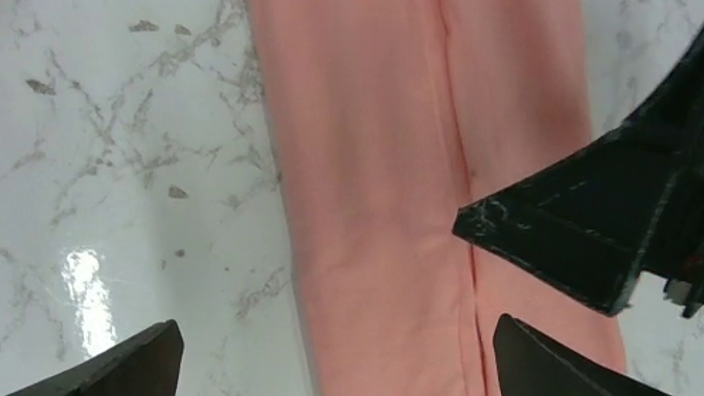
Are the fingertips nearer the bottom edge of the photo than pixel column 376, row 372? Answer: No
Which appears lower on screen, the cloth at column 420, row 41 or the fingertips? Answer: The fingertips
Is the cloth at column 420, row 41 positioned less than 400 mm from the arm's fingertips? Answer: Yes
